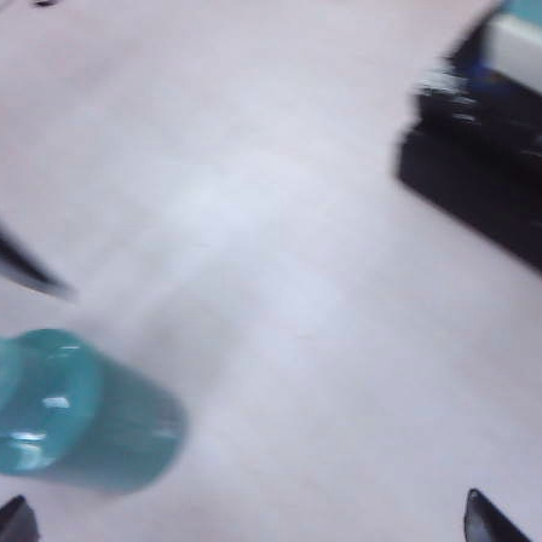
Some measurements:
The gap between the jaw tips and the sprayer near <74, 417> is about 10 cm.
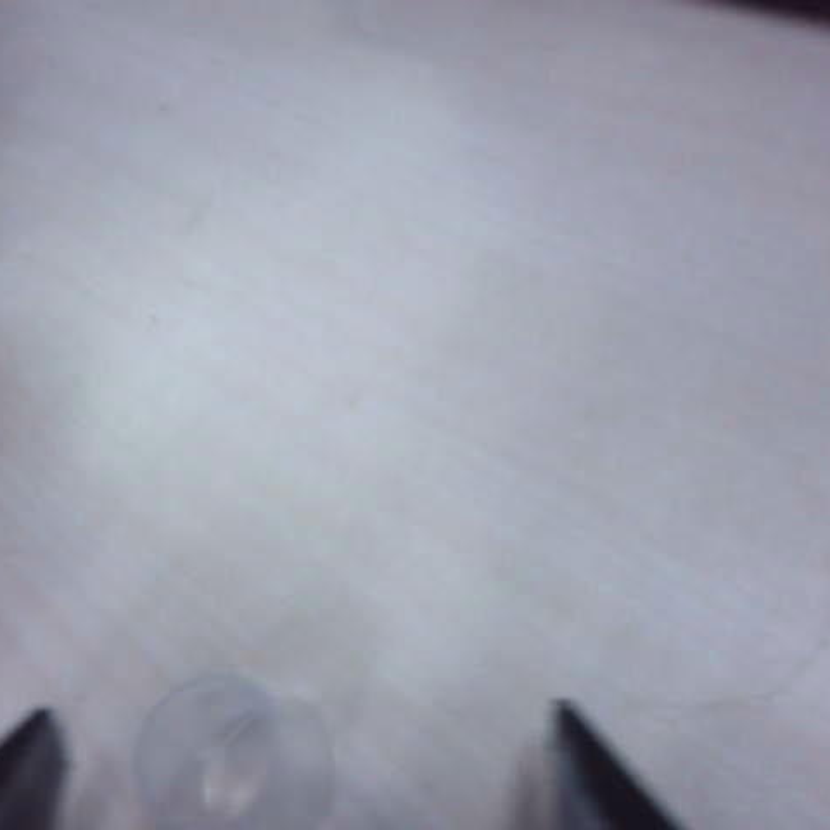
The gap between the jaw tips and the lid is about 4 cm.
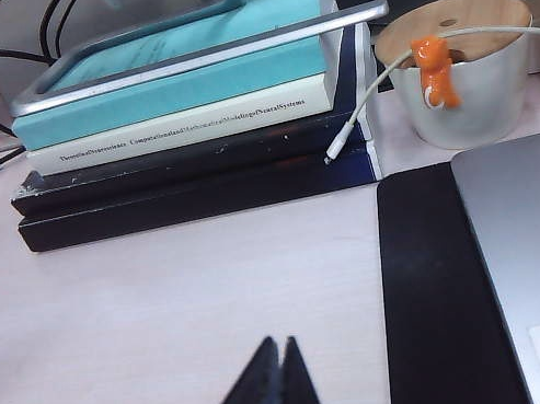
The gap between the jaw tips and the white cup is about 26 cm.
